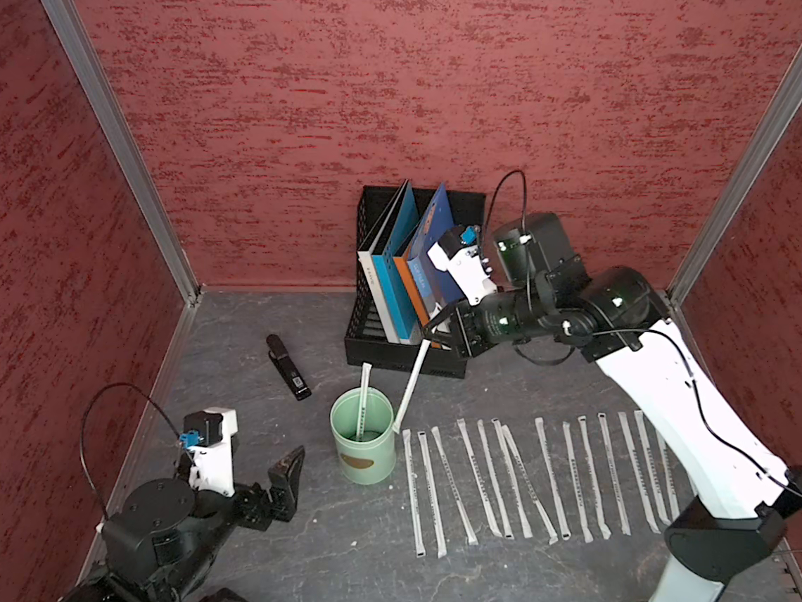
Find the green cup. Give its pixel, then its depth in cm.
(368, 461), 85.9 cm
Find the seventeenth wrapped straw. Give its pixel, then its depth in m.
(367, 368), 0.854 m
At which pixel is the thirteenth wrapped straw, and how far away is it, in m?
(468, 527), 0.873 m
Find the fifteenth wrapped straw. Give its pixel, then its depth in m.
(417, 524), 0.878 m
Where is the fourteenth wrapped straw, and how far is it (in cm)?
(437, 537), 86.1 cm
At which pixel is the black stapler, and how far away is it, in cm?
(278, 353), 106.9 cm
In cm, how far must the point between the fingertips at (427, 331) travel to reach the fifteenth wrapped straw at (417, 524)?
39.0
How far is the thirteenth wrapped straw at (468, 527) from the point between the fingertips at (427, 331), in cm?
39.6
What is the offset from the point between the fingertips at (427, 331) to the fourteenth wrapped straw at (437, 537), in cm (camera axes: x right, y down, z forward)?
2.4, 34.5, 19.1
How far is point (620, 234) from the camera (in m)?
1.131
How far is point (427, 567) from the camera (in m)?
0.834
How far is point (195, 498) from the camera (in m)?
0.547
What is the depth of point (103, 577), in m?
0.469
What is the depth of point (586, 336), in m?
0.454
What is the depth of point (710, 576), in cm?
49.2
